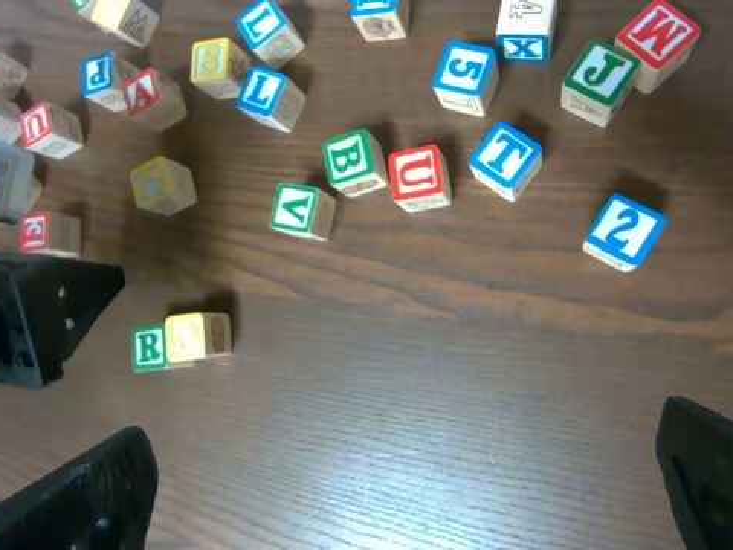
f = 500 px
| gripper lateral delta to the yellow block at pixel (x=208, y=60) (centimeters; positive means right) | -12.8 |
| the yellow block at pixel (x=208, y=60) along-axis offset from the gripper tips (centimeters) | 30.2 |
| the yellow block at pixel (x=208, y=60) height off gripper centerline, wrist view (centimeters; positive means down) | -6.3 |
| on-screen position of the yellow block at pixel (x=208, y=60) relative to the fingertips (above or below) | above |
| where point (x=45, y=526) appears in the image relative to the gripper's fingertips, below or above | below |
